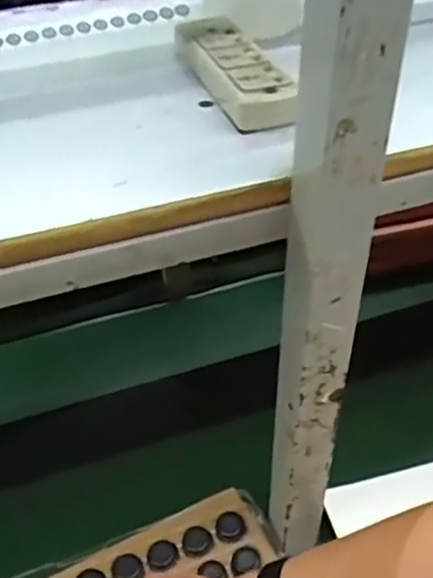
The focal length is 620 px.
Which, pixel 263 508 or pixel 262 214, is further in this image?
pixel 263 508

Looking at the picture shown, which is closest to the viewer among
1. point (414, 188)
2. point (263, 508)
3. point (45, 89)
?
point (414, 188)

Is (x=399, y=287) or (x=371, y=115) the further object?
(x=399, y=287)

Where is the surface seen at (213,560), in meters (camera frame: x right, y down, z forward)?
(-0.003, 0.265, 0.609)

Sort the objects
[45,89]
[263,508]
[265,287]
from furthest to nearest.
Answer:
[265,287], [263,508], [45,89]

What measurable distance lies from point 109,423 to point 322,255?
1.912 feet

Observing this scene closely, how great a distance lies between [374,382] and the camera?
2.903 ft

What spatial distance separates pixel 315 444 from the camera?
0.521 m

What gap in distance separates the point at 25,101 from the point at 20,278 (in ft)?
0.621

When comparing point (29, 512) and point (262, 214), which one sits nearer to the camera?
point (262, 214)

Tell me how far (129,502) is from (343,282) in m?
0.425

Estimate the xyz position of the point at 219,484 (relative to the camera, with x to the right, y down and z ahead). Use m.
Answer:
(0.003, 0.223, 0.709)

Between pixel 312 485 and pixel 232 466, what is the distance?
0.169 meters

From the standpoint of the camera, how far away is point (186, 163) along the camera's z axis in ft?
1.449

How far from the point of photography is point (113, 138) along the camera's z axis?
46.3cm

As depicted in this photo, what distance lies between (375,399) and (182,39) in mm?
581

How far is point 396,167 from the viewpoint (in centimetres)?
40.9

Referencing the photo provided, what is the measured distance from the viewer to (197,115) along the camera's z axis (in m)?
0.462

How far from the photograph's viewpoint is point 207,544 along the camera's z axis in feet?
2.029

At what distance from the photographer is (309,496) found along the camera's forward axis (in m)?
0.577

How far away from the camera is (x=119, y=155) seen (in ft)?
1.511

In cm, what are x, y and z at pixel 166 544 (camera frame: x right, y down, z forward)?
(-4.9, 25.3, 61.8)

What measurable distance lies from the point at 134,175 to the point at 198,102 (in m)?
0.076
